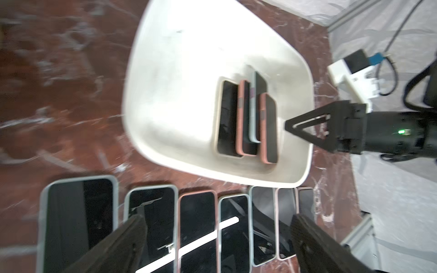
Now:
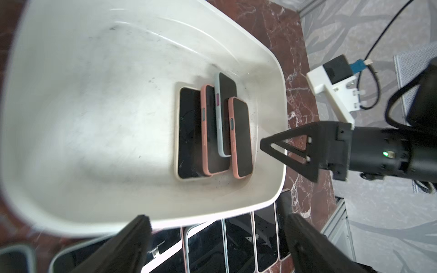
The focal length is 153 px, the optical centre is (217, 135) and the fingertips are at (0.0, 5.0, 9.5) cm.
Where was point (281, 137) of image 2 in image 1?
[303, 119]
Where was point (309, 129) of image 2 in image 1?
[327, 108]
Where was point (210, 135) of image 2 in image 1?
[244, 121]
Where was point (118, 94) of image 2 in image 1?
[178, 79]
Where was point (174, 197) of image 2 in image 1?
[211, 167]
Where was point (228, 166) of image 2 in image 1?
[257, 152]
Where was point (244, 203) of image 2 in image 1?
[270, 180]
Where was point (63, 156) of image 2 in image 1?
[141, 118]
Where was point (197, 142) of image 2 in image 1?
[233, 127]
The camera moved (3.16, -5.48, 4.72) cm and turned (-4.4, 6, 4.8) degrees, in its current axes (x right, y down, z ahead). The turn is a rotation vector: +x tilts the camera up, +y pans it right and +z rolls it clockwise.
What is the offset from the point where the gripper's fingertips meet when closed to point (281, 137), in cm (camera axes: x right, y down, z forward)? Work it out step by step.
Same point in image 1: (303, 119)
Lens distortion: small
Without the rotation = (303, 119) rotated by (4.4, -6, -4.8) degrees = (282, 102)
Disparity in y = 102 - 137 = -35 px
Pixels from centre = 102 - 135 = -33 px
Depth = (focal length × move down - pixels from centre × move ahead) / disparity = (153 × (-5.48) - (-33) × 4.72) / (-35) = (-838.44 - (-155.76)) / (-35) = -682.68 / (-35) = 19.5 cm
Right of the camera = (x - centre x) × depth / focal length = (281 - 217) × 19.5 / 153 = 8.2 cm
Down from the camera = (y - centre y) × depth / focal length = (137 - 135) × 19.5 / 153 = 0.3 cm
From the fingertips = (right, down, depth) - fingertips = (8.2, 0.3, 19.5) - (0.0, 5.0, 9.5) = (8.2, -4.7, 10.0) cm
If I closed now, would that point be between the fingertips? no
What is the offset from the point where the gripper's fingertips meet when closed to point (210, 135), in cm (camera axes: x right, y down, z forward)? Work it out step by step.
Same point in image 1: (244, 121)
Lens distortion: small
Without the rotation = (244, 121) rotated by (4.4, -6, -4.8) degrees = (226, 108)
Disparity in y = 108 - 135 = -27 px
Pixels from centre = 108 - 135 = -27 px
Depth = (focal length × move down - pixels from centre × move ahead) / disparity = (153 × (-5.48) - (-27) × 4.72) / (-27) = (-838.44 - (-127.44)) / (-27) = -711 / (-27) = 26.3 cm
Right of the camera = (x - centre x) × depth / focal length = (210 - 217) × 26.3 / 153 = -1.2 cm
Down from the camera = (y - centre y) × depth / focal length = (135 - 135) × 26.3 / 153 = 0.0 cm
From the fingertips = (right, down, depth) - fingertips = (-1.2, 0.0, 26.3) - (0.0, 5.0, 9.5) = (-1.2, -5.0, 16.8) cm
If I closed now, would that point be between the fingertips? no
